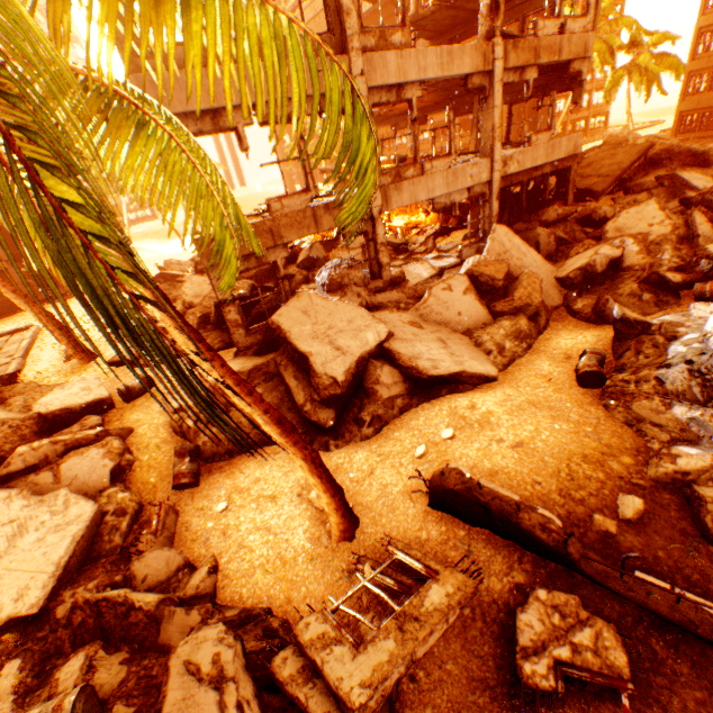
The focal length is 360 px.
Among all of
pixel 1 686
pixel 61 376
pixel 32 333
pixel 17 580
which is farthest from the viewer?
pixel 32 333

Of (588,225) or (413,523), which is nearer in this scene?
(413,523)

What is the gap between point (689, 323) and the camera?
736cm

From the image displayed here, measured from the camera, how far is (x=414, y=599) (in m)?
4.28

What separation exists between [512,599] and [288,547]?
11.3 ft

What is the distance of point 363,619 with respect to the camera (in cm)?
452

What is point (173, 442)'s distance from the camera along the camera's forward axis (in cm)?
888

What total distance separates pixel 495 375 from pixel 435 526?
398 cm

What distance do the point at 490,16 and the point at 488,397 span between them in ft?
36.2

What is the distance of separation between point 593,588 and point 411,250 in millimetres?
14181

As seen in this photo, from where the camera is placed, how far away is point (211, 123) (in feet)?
25.4

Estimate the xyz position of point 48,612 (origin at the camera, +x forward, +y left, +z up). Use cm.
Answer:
(558, 478, -398)

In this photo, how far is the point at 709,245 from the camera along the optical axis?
30.3 feet

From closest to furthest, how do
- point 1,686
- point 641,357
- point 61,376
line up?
point 1,686
point 641,357
point 61,376

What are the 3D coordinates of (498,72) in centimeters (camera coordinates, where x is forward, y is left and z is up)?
(1090, -430, 858)

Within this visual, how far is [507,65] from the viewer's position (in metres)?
11.1

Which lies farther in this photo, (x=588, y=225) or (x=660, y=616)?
(x=588, y=225)

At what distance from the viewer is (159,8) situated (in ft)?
8.37

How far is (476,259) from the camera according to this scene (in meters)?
10.9

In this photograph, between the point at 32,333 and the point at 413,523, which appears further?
the point at 32,333

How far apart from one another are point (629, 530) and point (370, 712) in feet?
14.1

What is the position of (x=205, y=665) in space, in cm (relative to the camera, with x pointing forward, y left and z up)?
(384, 162, -330)

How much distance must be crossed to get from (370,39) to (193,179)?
8.64 meters
